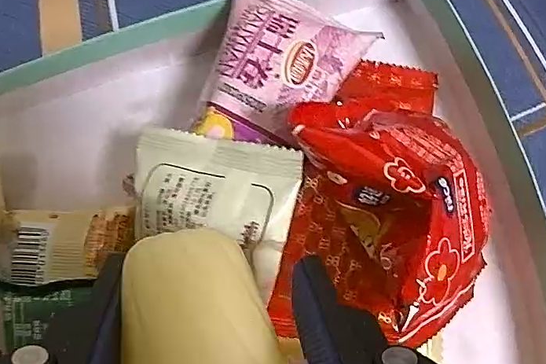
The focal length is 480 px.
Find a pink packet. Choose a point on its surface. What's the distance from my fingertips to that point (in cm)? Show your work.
Where the fingertips would meet: at (211, 272), depth ≈ 12.9 cm
Pink packet: at (284, 56), depth ≈ 17.3 cm
Ahead = object depth - fingertip depth = 17.3 - 12.9 = 4.4 cm
Right of the fingertips ≈ 2.7 cm
Down from the fingertips ≈ -6.7 cm
Straight-line distance = sqrt(ahead^2 + right^2 + down^2) = sqrt(4.4^2 + 2.7^2 + (-6.7)^2) = 8.5 cm
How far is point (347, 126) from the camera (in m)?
0.143
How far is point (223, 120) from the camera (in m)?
0.172
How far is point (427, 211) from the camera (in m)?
0.125
